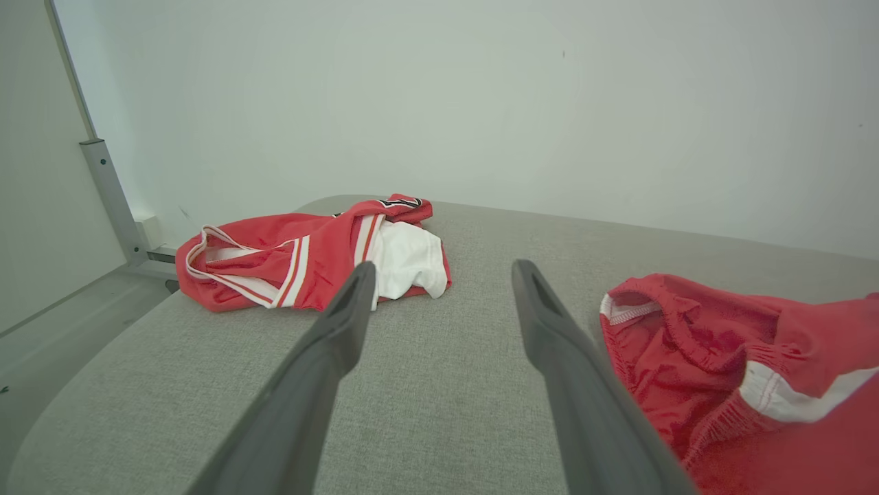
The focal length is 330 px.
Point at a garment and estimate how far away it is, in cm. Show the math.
Position in the image: (272, 262)
Endpoints: (180, 285), (440, 242)
Span in pixels = √((440 - 180)² + (285 - 242)²) = 264 px
True span ≈ 25.0 cm
Depth = focal length · true span / span in pixels = 330 · 25.0 / 264 = 31.2 cm
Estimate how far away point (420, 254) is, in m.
0.33
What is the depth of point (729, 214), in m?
0.65
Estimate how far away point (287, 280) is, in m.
0.29
